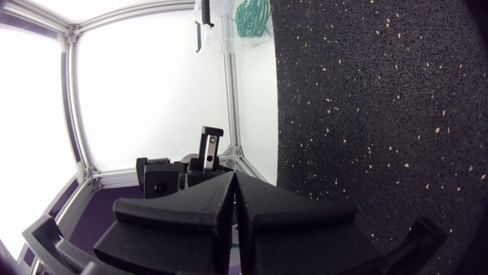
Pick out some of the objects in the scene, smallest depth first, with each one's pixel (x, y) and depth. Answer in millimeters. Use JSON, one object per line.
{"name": "clear plastic container", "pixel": [225, 31], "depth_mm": 339}
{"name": "green string bundle", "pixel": [252, 16], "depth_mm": 351}

